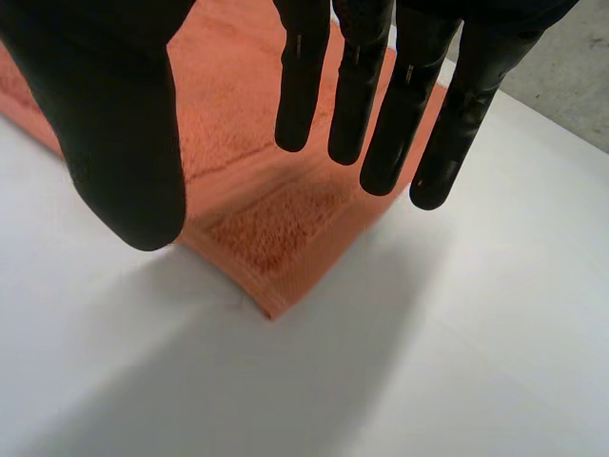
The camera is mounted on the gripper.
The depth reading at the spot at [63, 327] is 158mm.
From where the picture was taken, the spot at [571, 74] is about 527mm away.
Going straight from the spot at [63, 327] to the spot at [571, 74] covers 661mm.
